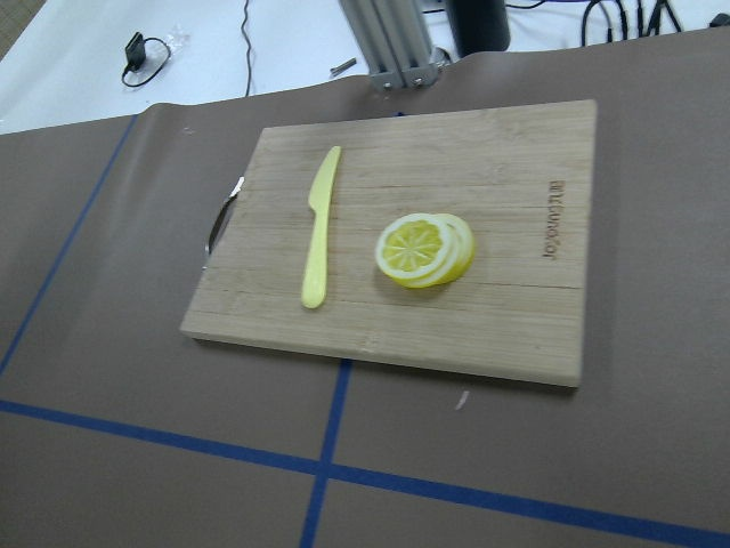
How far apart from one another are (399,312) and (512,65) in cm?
27.3

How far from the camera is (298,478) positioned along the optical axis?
0.376 metres

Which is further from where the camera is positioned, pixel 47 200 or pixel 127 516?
pixel 47 200

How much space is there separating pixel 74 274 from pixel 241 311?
262 mm

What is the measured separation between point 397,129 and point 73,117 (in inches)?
31.78

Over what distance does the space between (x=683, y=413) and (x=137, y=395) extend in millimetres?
423

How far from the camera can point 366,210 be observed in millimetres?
459

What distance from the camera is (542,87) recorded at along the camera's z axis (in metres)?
0.473

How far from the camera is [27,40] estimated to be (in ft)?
4.337

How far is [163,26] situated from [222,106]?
565 mm

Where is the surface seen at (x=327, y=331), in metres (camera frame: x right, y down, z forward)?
(-0.030, 0.046, 0.411)

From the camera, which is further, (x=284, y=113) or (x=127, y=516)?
(x=284, y=113)

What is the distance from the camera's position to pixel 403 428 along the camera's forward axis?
0.366 m

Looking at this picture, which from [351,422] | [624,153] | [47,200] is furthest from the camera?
[47,200]

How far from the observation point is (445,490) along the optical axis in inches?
13.23

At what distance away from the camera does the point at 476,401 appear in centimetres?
35.8

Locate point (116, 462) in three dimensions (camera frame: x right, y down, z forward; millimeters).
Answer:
(-209, 160, 442)

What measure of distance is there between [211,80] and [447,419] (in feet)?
2.495

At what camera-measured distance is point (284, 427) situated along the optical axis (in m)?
0.400

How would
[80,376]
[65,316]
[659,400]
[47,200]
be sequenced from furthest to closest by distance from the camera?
[47,200], [65,316], [80,376], [659,400]

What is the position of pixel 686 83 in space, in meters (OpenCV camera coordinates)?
(0.256, -0.151, 0.421)

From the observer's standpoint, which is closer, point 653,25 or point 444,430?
point 444,430

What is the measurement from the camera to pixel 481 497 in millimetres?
327
